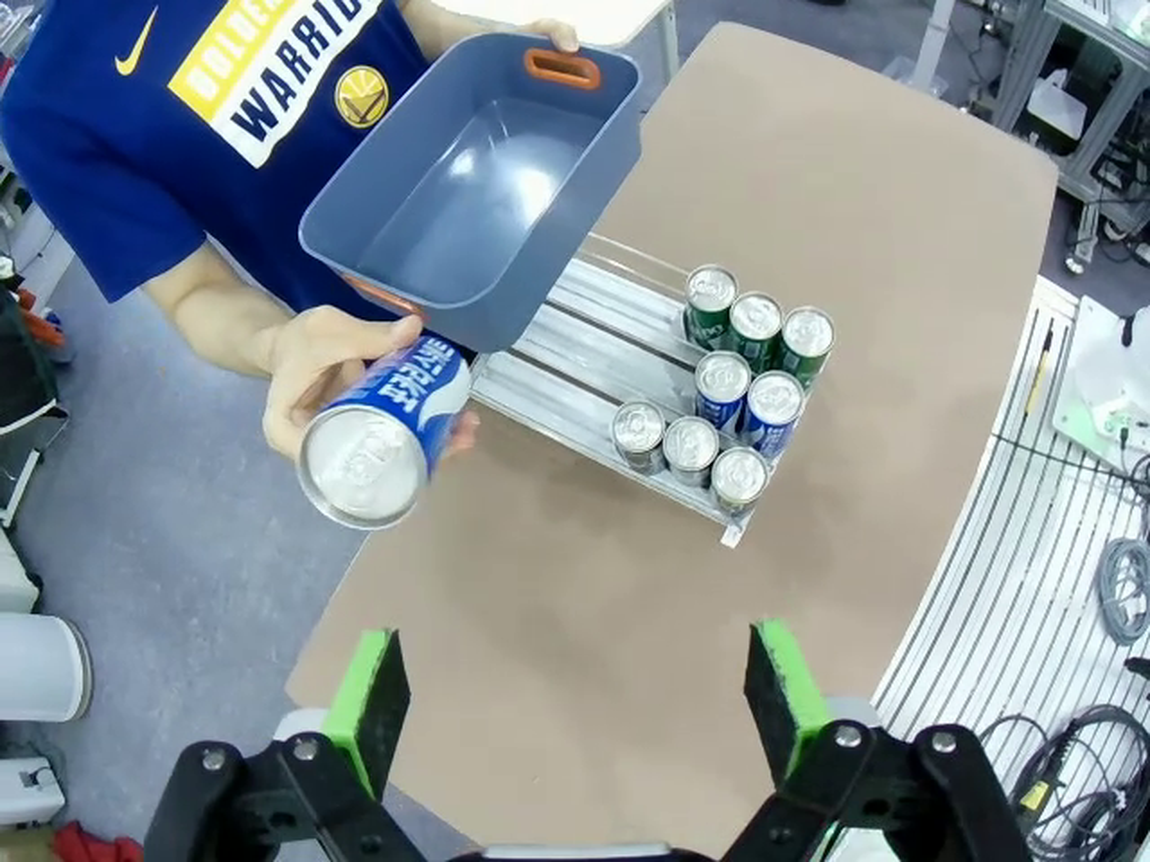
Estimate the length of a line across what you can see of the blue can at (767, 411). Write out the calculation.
Real size ≈ 4.7 cm
Edge pixels: (748, 403), (795, 423)
Size in the image = sqrt((795 - 748)^2 + (423 - 403)^2) = 51 px
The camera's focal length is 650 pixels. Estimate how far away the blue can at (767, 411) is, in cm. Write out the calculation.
Depth = focal length * real size / size in the image = 650 * 4.7 / 51 = 59.9 cm
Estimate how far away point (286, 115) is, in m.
0.53
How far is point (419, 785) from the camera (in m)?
0.66
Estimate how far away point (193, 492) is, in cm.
180.0
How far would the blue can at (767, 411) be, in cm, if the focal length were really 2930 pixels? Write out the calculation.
Depth = focal length * real size / size in the image = 2930 * 4.7 / 51 = 270.0 cm
